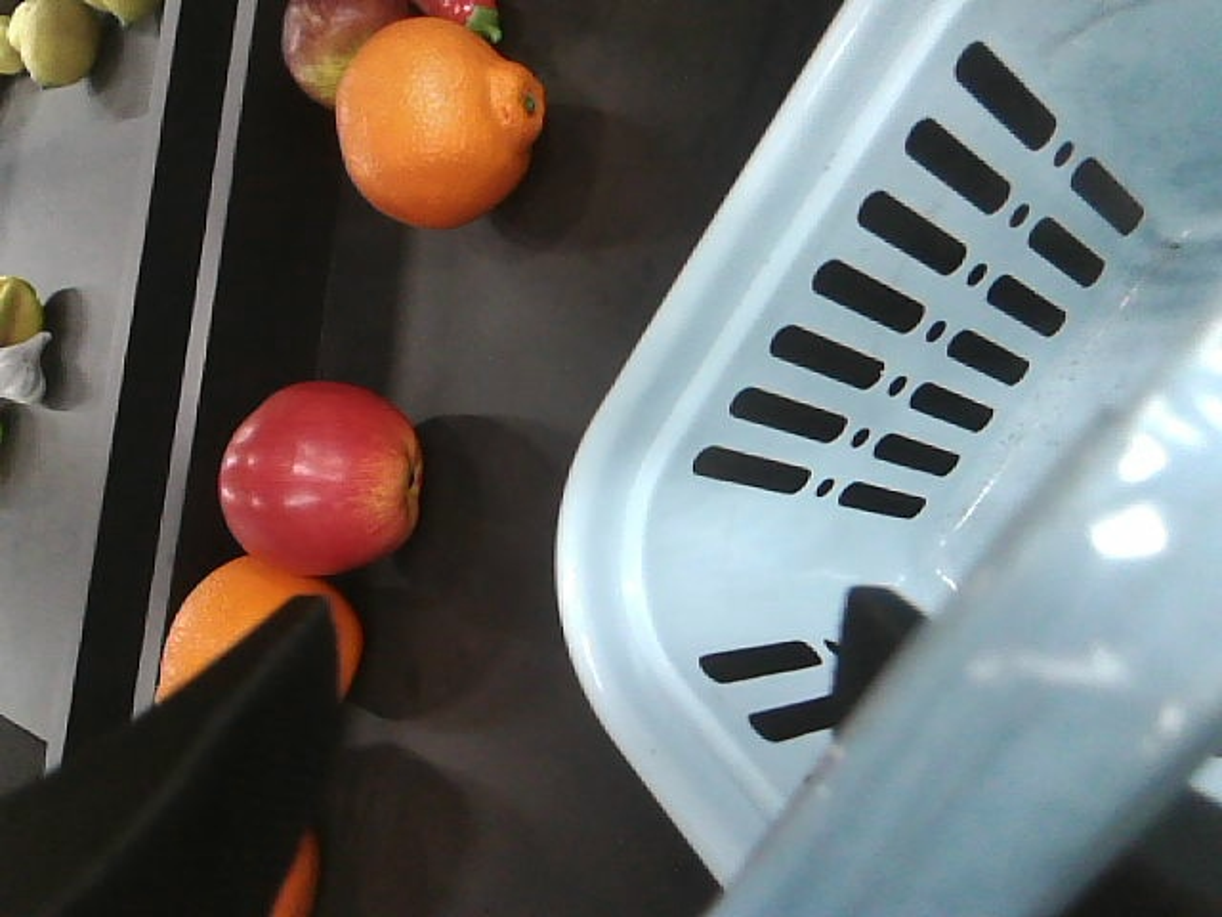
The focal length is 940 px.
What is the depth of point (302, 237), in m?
0.558
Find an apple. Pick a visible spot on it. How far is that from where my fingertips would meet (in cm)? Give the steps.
Where the fingertips would meet: pixel (590, 653), depth ≈ 12.0 cm
Apple: pixel (319, 476), depth ≈ 41.9 cm
Forward = object depth − fingertip depth = 41.9 − 12.0 = 29.9 cm
Right of the fingertips ≈ -11.9 cm
Down from the fingertips ≈ -0.4 cm
Distance = √(forward² + right² + down²) = √(29.9² + (-11.9)² + (-0.4)²) = 32.2 cm
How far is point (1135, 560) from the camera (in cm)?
6.0
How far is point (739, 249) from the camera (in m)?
0.188
